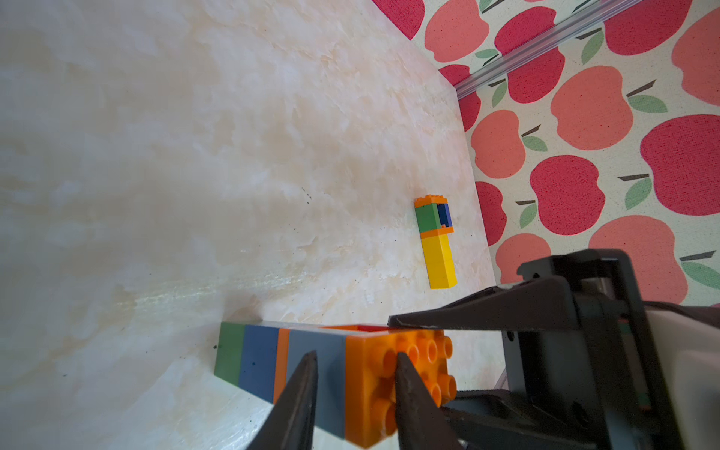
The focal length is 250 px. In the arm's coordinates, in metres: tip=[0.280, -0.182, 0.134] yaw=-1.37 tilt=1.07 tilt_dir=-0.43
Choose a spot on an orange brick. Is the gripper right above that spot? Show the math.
Orange brick: pixel (371, 349)
Where the gripper would land: (355, 362)
Error right in the image ~ -0.004 m
Error up in the image ~ 0.006 m
Image right, in the arm's axes = (cos(yaw), sin(yaw)) = (cos(-1.37), sin(-1.37)) = (0.199, -0.980)
Image up, in the arm's axes = (-sin(yaw), cos(yaw)) = (0.980, 0.199)
Move = error right * image right + error up * image up = -0.004 * (0.199, -0.980) + 0.006 * (0.980, 0.199) = (0.005, 0.005) m
Goal = tip + move = (0.280, -0.182) + (0.005, 0.005) = (0.285, -0.177) m
Length of the move = sqrt(0.005**2 + 0.005**2) = 0.007 m
Lined up (within 0.02 m)? 0.007 < 0.02, so yes
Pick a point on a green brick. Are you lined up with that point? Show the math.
Green brick: pixel (228, 360)
Where the gripper would land: (355, 362)
Error right in the image ~ -0.004 m
Error up in the image ~ -0.009 m
Image right, in the arm's axes = (cos(yaw), sin(yaw)) = (cos(-1.37), sin(-1.37)) = (0.199, -0.980)
Image up, in the arm's axes = (-sin(yaw), cos(yaw)) = (0.980, 0.199)
Move = error right * image right + error up * image up = -0.004 * (0.199, -0.980) + (-0.009) * (0.980, 0.199) = (-0.010, 0.002) m
Goal = tip + move = (0.280, -0.182) + (-0.010, 0.002) = (0.270, -0.180) m
Length of the move = sqrt((-0.010)**2 + 0.002**2) = 0.010 m
Lined up (within 0.02 m)? 0.010 < 0.02, so yes
